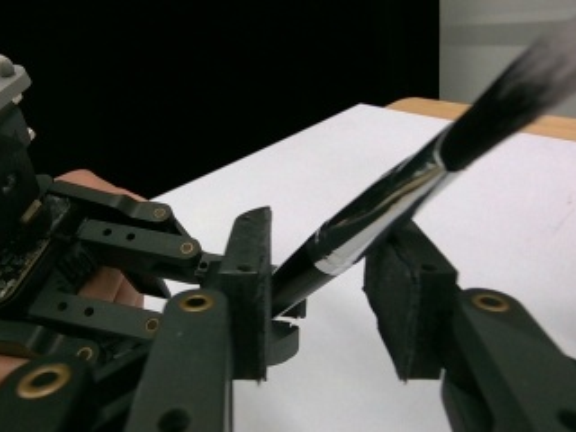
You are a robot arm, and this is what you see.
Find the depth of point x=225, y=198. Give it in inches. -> 18 inches
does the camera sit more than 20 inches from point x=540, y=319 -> nope
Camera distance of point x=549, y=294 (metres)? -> 0.23 metres
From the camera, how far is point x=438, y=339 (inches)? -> 3 inches
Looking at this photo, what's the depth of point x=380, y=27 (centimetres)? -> 131 centimetres
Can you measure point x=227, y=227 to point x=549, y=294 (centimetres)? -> 27 centimetres
